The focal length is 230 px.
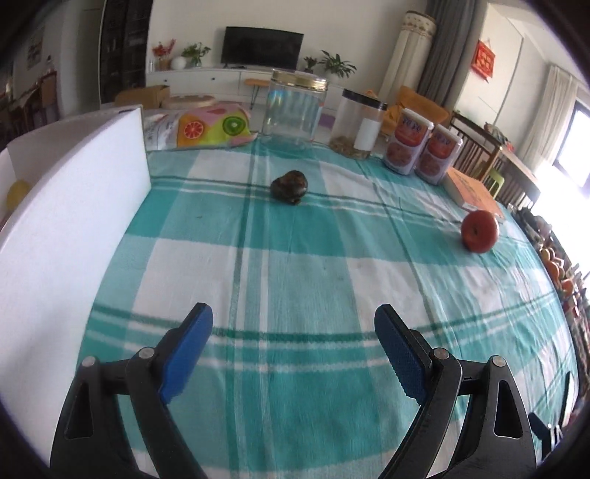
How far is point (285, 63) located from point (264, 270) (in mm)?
2711

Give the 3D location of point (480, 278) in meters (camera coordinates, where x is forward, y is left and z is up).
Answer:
(0.239, -0.268, -0.049)

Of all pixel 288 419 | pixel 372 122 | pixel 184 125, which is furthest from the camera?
pixel 372 122

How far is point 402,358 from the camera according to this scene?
77mm

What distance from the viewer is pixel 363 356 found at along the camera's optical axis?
150 mm

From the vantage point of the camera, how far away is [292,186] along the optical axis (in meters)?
0.235

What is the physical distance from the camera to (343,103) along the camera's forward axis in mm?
334

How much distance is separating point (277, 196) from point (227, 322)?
5.72 inches

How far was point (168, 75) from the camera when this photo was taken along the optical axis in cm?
176.9

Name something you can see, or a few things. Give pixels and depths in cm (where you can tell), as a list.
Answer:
- gold lid (299, 80): 26.7 cm
- tall white foam-walled box (74, 206)
- teal-and-white checked cotton tablecloth (295, 258): 20.1 cm
- round yellow fruit (17, 193)
- black lid (364, 100): 31.1 cm
- small dark wrinkled fruit (290, 187): 23.5 cm

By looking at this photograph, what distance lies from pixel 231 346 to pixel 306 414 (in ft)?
0.223

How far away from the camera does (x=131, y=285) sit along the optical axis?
146mm

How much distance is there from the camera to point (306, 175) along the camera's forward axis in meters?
0.301

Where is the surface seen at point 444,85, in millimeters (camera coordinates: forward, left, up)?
(1504, -1570, 1630)

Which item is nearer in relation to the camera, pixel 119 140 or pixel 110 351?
pixel 110 351

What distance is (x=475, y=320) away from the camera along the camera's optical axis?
18.8 cm

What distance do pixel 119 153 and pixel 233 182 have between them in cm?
14.0

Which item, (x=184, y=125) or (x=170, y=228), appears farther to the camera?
(x=184, y=125)
